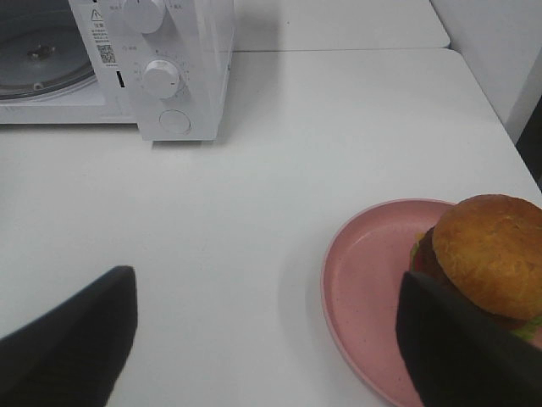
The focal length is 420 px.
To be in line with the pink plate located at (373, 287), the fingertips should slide 8.7 centimetres to the right.
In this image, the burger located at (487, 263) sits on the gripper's right.
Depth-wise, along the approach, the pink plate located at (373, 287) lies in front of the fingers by 21.5 centimetres.
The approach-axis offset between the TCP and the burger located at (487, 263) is 14.8 centimetres.
